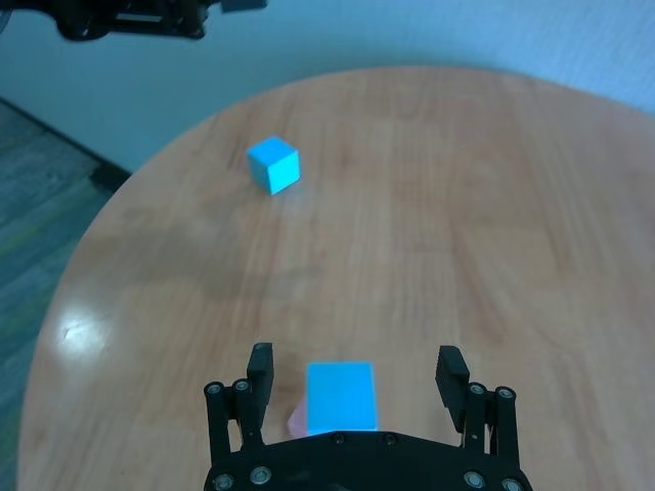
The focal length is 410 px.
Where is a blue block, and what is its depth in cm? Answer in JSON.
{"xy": [342, 398], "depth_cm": 18.1}
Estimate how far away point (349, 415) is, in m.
0.175
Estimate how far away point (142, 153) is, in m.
1.258
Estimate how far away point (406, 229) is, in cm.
31.8
